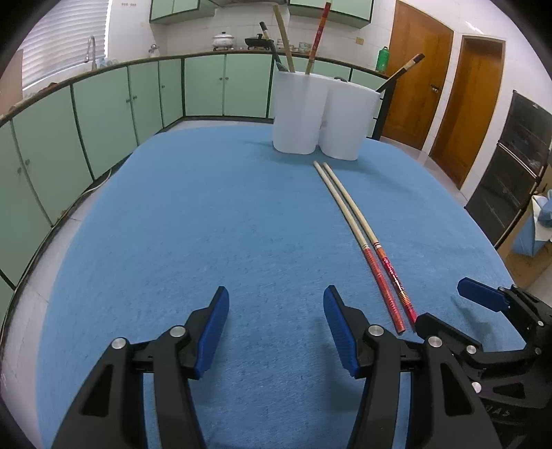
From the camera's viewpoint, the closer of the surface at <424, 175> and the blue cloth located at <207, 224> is the blue cloth located at <207, 224>.
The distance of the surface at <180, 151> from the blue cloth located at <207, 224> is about 17cm.
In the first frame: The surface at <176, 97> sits 162cm from the camera.
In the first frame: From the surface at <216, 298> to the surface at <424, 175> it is 43cm.
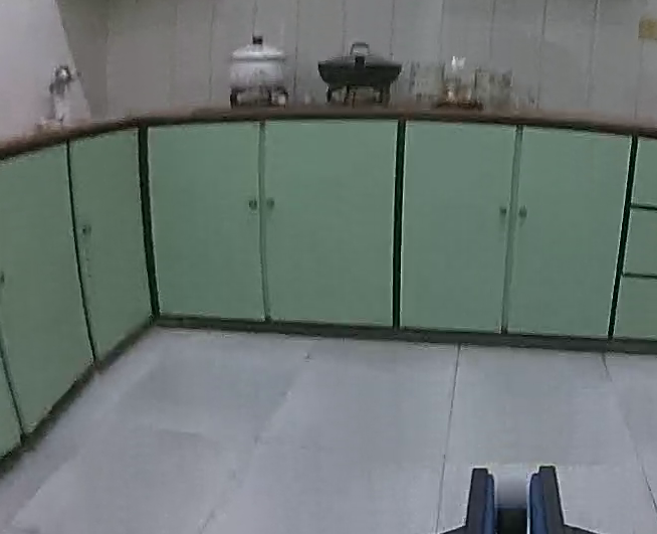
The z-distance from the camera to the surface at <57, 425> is 162cm.
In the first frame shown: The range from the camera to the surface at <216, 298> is 10cm.
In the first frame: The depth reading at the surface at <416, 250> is 19cm.
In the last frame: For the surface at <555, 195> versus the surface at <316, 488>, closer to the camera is the surface at <316, 488>.
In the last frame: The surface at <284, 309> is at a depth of 216cm.
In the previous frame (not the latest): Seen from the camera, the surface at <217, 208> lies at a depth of 20cm.
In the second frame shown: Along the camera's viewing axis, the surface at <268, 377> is 187cm out.
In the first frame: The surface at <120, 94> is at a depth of 88cm.
